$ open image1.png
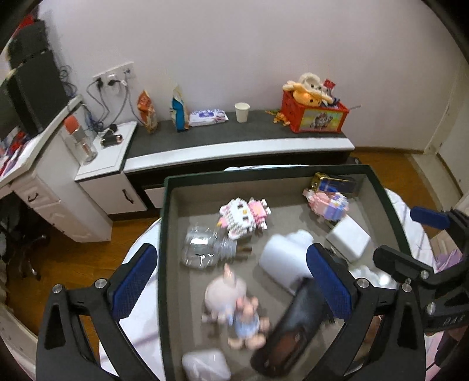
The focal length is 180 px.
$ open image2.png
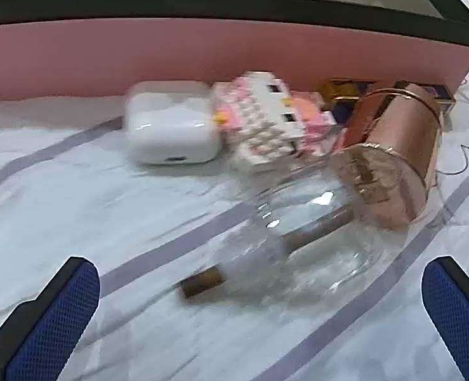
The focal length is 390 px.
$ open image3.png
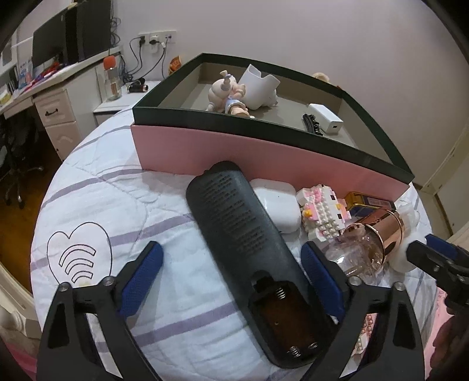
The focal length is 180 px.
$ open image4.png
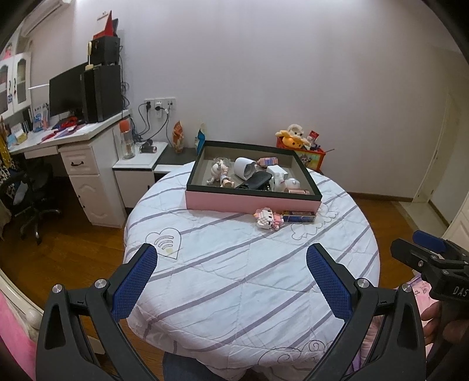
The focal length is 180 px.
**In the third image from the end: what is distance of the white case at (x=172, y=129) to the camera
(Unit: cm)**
~16.1 centimetres

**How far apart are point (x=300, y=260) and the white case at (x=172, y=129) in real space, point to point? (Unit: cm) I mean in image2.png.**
~7.5 centimetres

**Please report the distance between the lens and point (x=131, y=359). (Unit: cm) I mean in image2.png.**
~12.1 centimetres

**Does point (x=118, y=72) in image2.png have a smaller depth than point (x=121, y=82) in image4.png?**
Yes

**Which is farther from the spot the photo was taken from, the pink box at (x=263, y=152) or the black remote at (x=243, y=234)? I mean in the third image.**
The pink box

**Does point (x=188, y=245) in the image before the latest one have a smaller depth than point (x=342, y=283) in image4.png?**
No

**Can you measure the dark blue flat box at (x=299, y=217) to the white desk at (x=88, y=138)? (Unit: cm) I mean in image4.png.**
~103.8 centimetres

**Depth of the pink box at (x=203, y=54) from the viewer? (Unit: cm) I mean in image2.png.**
~17.1 centimetres

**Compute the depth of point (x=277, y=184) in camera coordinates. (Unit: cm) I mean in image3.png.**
~13.8 centimetres

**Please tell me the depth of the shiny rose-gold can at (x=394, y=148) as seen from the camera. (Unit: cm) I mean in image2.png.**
~13.9 centimetres

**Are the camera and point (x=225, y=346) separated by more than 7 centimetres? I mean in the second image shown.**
Yes

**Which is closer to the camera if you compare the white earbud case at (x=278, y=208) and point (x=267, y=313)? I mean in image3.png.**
Point (x=267, y=313)

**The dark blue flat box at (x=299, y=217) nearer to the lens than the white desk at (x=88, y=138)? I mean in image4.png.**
Yes

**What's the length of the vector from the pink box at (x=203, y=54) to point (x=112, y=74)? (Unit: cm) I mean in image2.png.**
~4.5 centimetres

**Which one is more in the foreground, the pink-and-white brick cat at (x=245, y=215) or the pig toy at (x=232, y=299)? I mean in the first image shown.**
The pig toy

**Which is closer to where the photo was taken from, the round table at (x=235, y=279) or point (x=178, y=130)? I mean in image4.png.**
The round table at (x=235, y=279)

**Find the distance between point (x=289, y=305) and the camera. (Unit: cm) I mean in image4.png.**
~21.7 centimetres

